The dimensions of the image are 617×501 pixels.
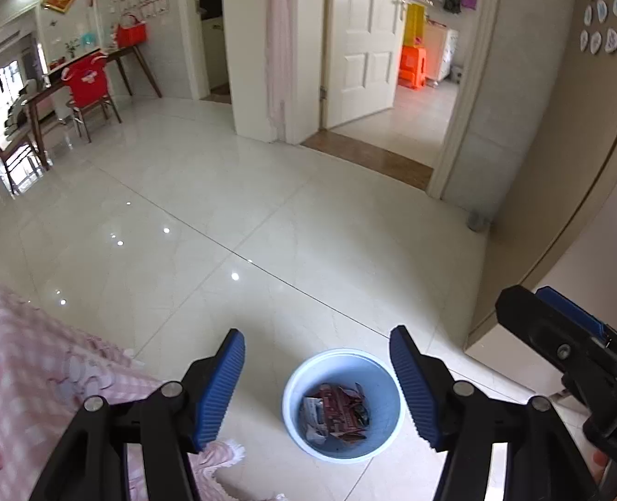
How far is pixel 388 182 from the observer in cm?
136.8

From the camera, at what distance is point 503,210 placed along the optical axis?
1.03 m

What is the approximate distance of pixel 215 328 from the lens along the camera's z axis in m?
0.85

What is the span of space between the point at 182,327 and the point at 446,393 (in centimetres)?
92.0

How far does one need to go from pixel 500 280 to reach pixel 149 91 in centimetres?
343.3

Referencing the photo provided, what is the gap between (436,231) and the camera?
1.16 m

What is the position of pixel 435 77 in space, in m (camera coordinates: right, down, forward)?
(1.459, -2.046, 2.648)

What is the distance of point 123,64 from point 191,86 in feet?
4.34

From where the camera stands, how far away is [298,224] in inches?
45.56

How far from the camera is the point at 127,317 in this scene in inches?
33.63

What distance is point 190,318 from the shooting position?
0.87m

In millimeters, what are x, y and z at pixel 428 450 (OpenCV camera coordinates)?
(336, 562, 605)

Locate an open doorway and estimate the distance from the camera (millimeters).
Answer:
(406,105), 2166 millimeters

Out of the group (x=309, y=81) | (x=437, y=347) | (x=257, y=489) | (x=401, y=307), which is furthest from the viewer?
(x=309, y=81)

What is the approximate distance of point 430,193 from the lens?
4.326 ft

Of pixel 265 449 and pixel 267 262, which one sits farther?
pixel 267 262

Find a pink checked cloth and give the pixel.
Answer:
[13, 382]

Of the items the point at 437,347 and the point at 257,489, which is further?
the point at 437,347

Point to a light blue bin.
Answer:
(294, 402)

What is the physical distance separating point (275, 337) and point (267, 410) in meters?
0.23
